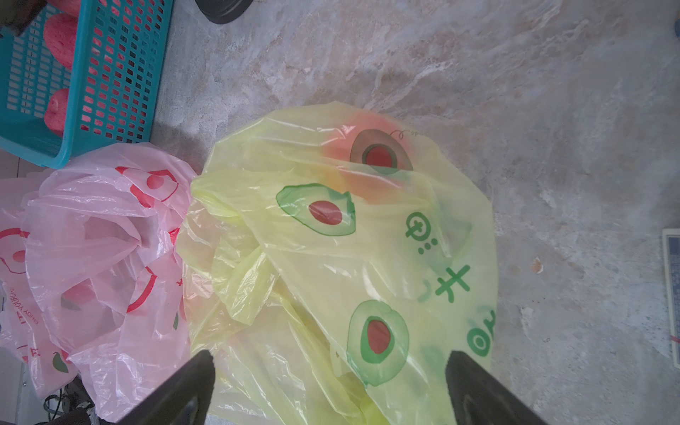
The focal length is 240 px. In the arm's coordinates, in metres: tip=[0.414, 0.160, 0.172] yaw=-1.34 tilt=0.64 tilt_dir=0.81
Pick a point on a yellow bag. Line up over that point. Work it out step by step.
Yellow bag: at (367, 257)
Going straight down, the gripper lands at: (357, 328)
Gap right in the image: about 0.004 m
Gap up in the image: about 0.035 m
Image right, in the arm's axes = (cos(yaw), sin(yaw)) = (cos(-1.34), sin(-1.34)) = (0.229, -0.973)
Image up, in the arm's axes = (-sin(yaw), cos(yaw)) = (0.973, 0.229)
Move = gap right * image right + gap up * image up = 0.004 * (0.229, -0.973) + 0.035 * (0.973, 0.229) = (0.035, 0.004) m
Target = tip + move = (0.414, 0.160) + (0.035, 0.004) = (0.449, 0.164) m
Distance to move = sqrt(0.035^2 + 0.004^2) = 0.035 m
Lined up already (within 0.02 m)? 0.035 >= 0.02, so no
